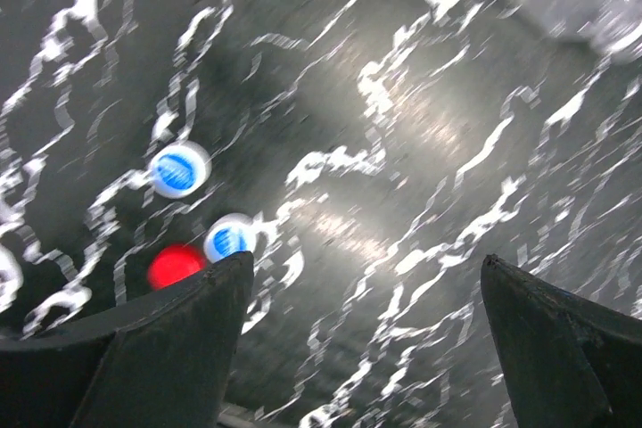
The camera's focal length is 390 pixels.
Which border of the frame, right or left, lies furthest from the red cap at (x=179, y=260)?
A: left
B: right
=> B
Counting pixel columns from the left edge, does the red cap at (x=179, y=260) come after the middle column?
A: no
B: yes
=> A
